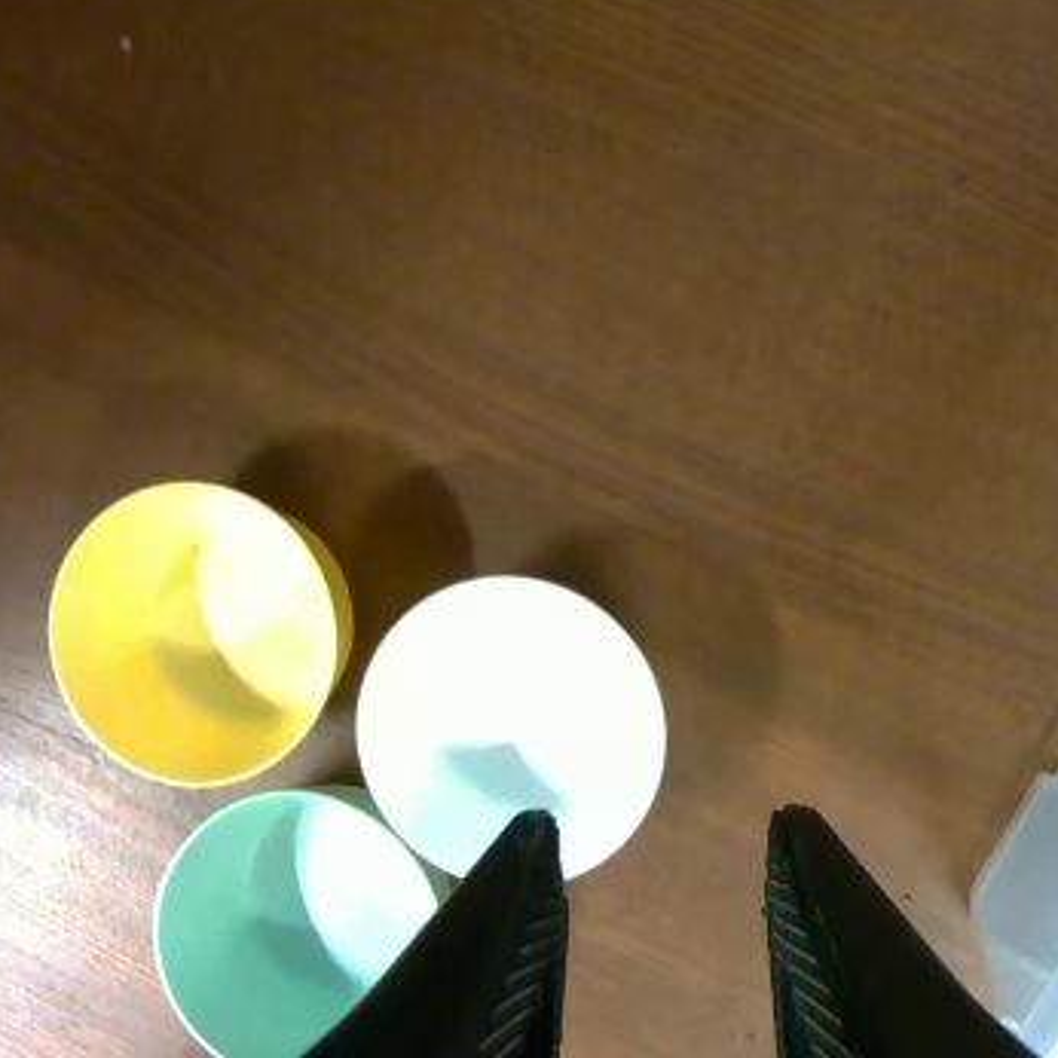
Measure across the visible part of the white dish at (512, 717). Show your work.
Physical size: about 12.1 cm
Opposite edges: (359, 727), (665, 727)
Size in the image = 665 - 359 = 306 px
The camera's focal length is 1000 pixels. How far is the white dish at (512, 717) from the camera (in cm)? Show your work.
Distance = focal length * physical size / size in the image = 1000 * 12.1 / 306 = 39.5 cm
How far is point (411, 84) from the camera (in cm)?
42.2
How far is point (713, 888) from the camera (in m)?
0.421
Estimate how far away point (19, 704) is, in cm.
44.7
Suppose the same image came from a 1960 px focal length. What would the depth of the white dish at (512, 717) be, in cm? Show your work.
Distance = focal length * physical size / size in the image = 1960 * 12.1 / 306 = 77.5 cm
